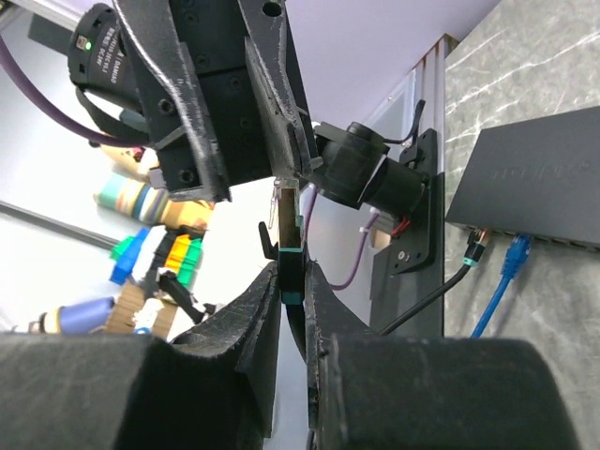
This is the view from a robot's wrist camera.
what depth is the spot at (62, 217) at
222.6 cm
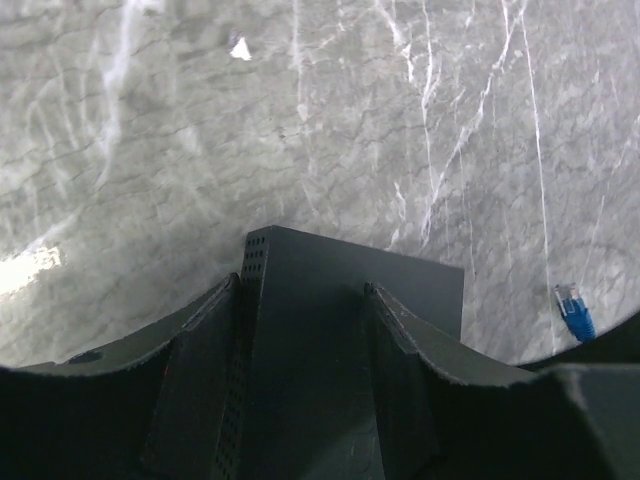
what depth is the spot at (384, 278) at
16.3 cm
